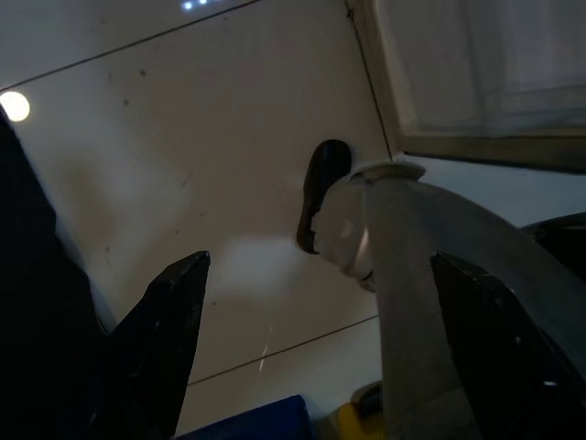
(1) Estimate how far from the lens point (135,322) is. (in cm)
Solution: about 7.5 cm
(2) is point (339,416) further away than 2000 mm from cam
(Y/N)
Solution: N
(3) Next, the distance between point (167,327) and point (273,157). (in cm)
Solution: about 53.1 cm
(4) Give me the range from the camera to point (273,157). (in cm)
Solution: about 59.5 cm
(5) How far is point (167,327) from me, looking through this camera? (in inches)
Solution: about 3.1 in
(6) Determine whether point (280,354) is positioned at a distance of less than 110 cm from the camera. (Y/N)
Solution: Y
